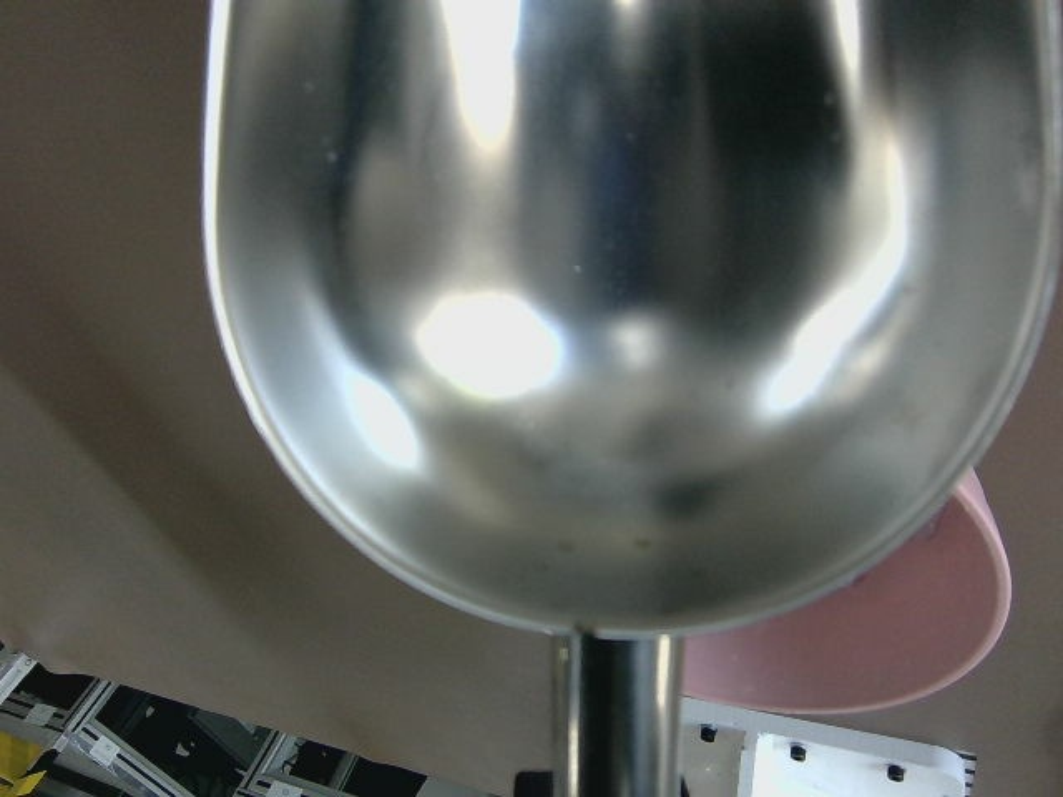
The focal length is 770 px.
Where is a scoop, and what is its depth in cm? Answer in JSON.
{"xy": [628, 308], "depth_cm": 11.2}
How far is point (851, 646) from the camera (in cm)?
30.7
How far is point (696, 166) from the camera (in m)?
0.112
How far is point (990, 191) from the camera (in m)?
0.100
